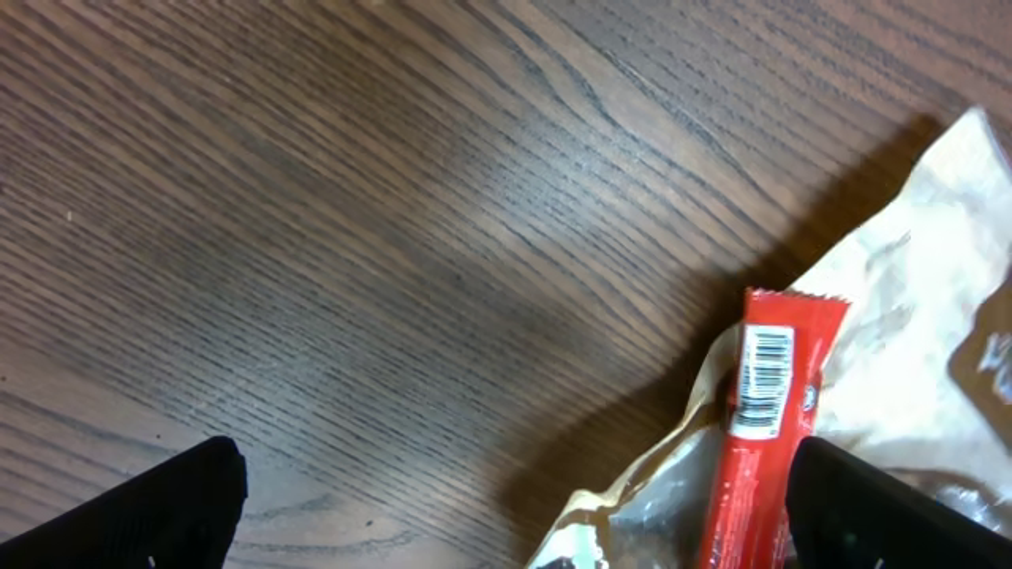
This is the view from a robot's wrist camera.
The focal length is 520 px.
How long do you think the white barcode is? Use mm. 33
